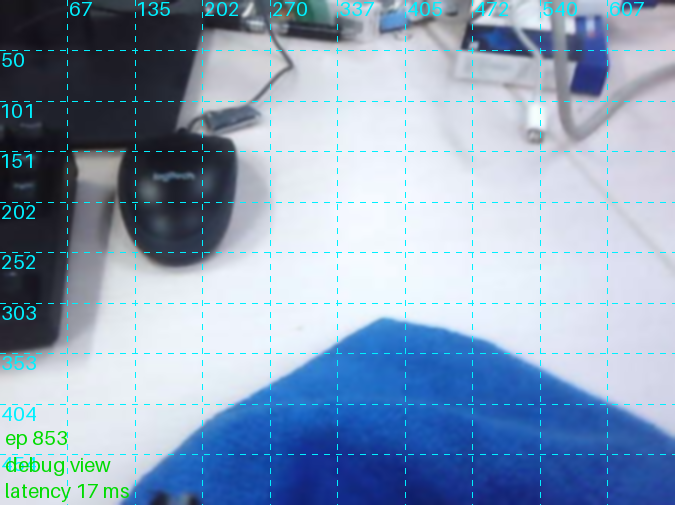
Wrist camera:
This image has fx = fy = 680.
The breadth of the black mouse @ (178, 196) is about 5.9 centimeters.
